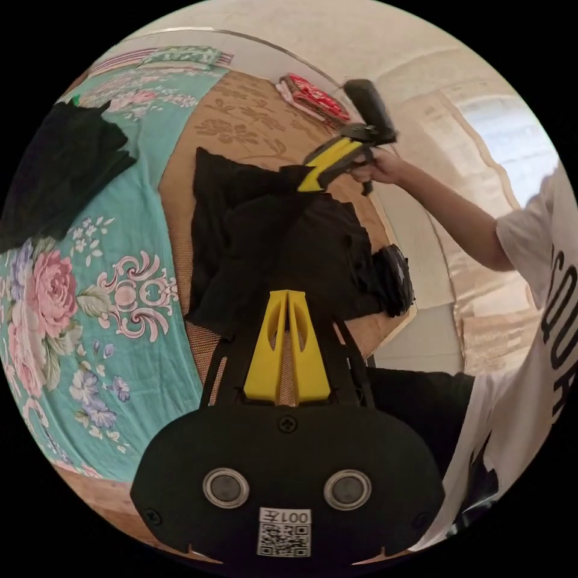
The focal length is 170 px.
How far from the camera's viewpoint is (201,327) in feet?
0.748

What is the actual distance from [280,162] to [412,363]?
1529 millimetres

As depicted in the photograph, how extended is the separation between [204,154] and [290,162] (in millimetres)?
311

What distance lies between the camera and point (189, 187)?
26.2 centimetres

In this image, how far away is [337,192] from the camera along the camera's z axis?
612mm

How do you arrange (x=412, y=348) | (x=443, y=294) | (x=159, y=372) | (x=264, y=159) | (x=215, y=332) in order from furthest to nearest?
(x=412, y=348), (x=443, y=294), (x=264, y=159), (x=215, y=332), (x=159, y=372)

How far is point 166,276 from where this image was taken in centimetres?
21.1

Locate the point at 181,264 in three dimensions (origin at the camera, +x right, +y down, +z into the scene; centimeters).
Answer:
(-17.3, -4.8, 23.1)

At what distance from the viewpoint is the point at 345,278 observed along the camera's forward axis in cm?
47.2

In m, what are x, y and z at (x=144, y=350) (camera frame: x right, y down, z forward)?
(-0.197, 0.073, 0.167)

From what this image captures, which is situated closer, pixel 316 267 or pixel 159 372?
pixel 159 372

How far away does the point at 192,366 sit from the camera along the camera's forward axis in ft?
0.658

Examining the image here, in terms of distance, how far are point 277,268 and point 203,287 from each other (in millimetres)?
154

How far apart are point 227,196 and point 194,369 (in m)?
0.314

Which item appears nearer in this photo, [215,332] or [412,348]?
[215,332]

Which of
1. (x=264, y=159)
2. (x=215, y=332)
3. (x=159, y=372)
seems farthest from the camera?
(x=264, y=159)

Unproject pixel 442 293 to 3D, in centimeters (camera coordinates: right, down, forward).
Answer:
(92.0, -1.1, 79.2)

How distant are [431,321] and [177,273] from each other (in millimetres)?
1368

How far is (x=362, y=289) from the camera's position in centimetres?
50.5

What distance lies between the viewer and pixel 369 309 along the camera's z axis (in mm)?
501

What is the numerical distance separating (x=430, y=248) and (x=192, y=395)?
1.211 m

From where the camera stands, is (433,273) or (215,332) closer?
(215,332)

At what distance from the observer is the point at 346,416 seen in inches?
1.90
